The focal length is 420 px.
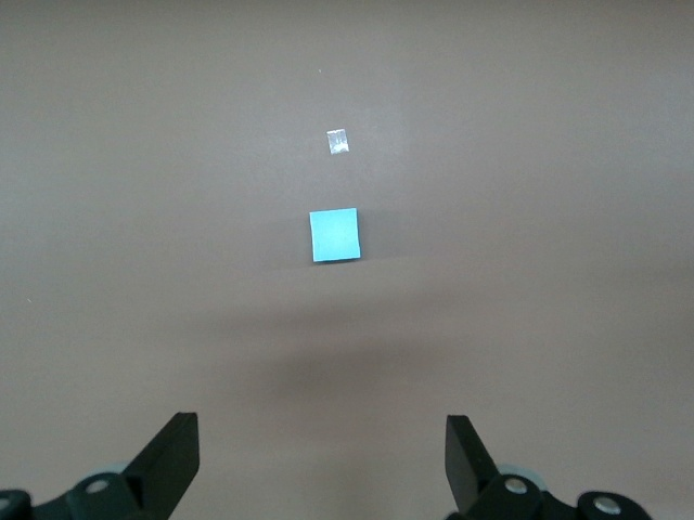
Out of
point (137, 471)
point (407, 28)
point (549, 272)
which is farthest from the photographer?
point (549, 272)

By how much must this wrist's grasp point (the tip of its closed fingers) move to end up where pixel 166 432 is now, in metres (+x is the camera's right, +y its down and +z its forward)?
(-0.048, -0.009, -0.031)

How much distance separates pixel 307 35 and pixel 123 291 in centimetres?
42.4

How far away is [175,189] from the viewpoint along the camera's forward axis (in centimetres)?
56.0

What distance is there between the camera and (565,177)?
1.877 feet

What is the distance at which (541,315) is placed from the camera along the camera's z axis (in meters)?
0.598

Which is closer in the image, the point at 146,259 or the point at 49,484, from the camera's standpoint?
the point at 146,259

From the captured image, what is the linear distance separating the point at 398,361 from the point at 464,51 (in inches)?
16.88

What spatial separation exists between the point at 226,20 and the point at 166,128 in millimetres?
158

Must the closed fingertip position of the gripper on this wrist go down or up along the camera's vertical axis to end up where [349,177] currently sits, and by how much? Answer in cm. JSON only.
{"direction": "up", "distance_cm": 18.0}

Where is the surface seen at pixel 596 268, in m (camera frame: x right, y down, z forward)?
(0.349, 0.005, 0.591)

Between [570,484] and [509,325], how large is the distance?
27.3 centimetres

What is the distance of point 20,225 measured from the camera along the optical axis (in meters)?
0.561

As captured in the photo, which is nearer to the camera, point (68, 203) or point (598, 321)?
point (68, 203)

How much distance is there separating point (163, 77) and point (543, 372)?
0.663 metres

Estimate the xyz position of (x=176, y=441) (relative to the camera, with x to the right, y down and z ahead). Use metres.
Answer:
(-0.055, 0.056, 0.131)

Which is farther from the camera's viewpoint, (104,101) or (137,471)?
(104,101)

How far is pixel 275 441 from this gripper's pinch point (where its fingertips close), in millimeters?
499

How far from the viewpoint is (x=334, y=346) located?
0.596 meters

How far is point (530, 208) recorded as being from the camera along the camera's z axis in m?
0.577

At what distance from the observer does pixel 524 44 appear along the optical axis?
546mm

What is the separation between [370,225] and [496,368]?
0.277 meters

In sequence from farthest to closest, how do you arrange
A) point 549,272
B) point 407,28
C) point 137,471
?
point 549,272, point 407,28, point 137,471

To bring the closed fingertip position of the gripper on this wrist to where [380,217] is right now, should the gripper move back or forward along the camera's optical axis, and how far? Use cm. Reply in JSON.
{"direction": "forward", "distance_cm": 40.9}

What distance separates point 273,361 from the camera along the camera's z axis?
597 mm

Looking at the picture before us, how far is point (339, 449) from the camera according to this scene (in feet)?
2.025

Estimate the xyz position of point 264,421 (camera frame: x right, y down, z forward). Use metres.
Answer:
(-0.125, 0.229, 0.608)
